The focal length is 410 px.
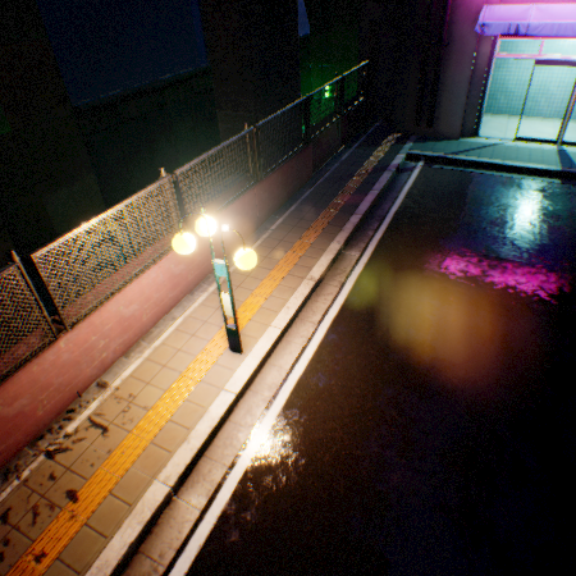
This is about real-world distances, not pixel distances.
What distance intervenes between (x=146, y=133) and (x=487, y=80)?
17692mm

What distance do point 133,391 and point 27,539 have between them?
1912 millimetres

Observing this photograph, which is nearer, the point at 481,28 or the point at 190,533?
the point at 190,533

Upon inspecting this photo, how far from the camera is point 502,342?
6.49 meters

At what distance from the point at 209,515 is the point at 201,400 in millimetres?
1422

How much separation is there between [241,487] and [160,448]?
1101 millimetres

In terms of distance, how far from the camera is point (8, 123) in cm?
1628

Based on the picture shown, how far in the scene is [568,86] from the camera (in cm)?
1359

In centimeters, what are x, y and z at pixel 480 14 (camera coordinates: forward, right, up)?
(1076, 535, 760)

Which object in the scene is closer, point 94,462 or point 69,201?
point 94,462

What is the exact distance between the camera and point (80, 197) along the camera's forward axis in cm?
2007

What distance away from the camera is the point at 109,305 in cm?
589

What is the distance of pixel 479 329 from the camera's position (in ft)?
22.1

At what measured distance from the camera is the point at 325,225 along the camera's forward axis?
922 cm

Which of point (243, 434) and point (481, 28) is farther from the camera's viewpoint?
point (481, 28)

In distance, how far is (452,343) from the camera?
21.4 ft

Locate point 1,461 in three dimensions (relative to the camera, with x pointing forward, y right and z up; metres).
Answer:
(5.06, -3.37, -2.02)

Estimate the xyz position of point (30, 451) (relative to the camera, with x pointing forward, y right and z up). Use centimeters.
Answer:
(527, -317, -199)

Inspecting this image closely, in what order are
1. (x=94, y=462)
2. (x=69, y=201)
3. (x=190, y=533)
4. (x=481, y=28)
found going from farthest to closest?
(x=69, y=201)
(x=481, y=28)
(x=94, y=462)
(x=190, y=533)

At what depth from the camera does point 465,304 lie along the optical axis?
7239 millimetres

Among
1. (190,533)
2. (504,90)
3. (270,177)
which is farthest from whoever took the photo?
(504,90)

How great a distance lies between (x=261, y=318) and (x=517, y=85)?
45.5 ft

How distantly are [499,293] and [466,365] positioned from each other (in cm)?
199
